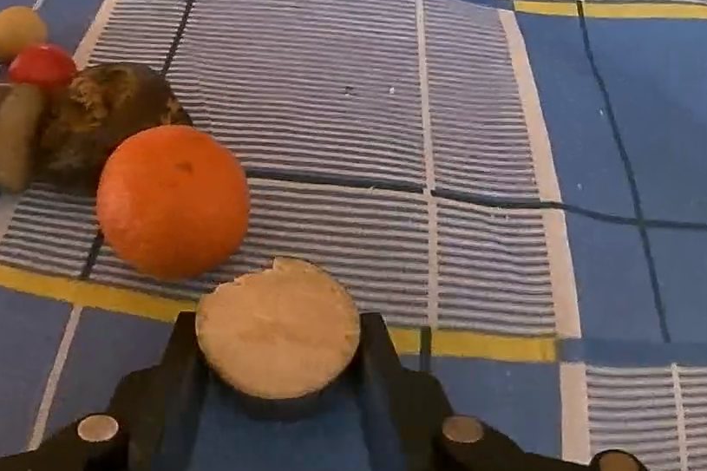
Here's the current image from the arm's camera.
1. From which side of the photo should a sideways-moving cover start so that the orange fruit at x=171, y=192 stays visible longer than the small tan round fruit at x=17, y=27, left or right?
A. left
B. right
A
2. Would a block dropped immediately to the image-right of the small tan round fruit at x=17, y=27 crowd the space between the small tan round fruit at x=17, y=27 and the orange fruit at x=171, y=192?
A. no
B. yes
B
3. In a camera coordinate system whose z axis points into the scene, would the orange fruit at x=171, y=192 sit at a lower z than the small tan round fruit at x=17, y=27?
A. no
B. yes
B
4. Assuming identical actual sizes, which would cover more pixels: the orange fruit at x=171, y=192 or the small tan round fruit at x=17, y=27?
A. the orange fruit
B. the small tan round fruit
A
